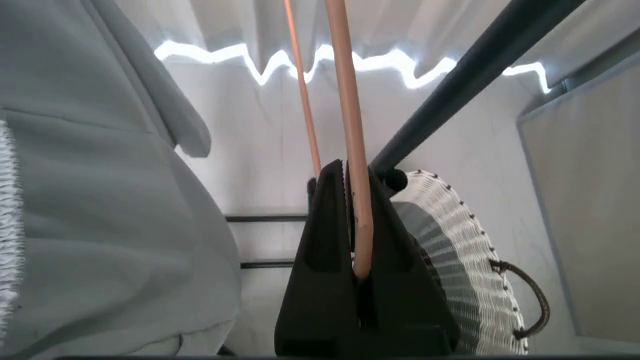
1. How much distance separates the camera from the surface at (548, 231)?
118.2 cm
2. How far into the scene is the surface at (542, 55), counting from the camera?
126.7 cm
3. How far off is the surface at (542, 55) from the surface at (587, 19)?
21.2 cm
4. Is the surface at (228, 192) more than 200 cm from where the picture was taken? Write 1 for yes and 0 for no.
0
